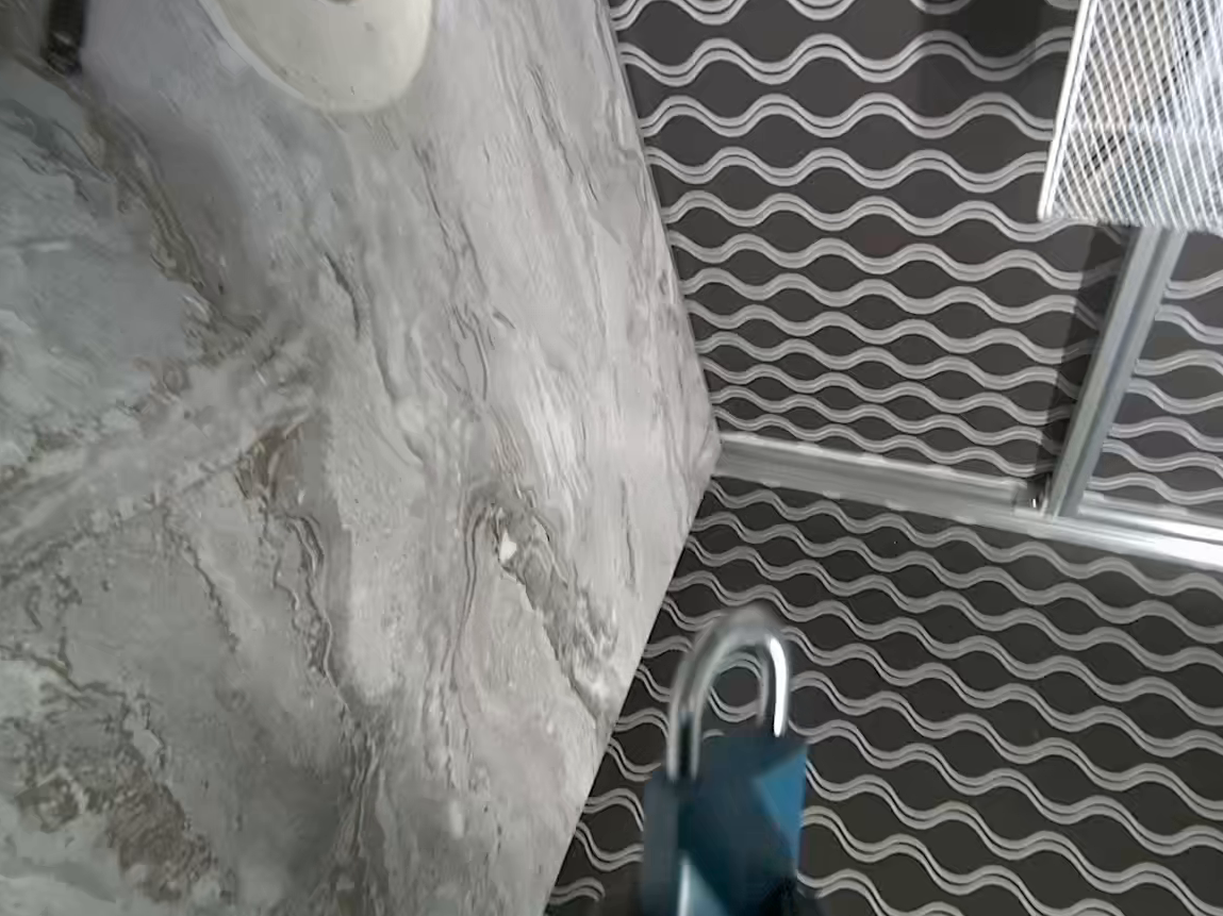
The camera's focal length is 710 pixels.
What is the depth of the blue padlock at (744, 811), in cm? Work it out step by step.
Actual span ≈ 1.9 cm
Edges: (644, 806), (802, 815)
Span in the image = √((802 - 644)² + (815 - 806)²) = 158 px
Distance from the camera = focal length · actual span / span in the image = 710 · 1.9 / 158 = 8.5 cm
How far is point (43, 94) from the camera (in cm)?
22.3
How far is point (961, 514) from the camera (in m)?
0.830
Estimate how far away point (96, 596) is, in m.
0.262
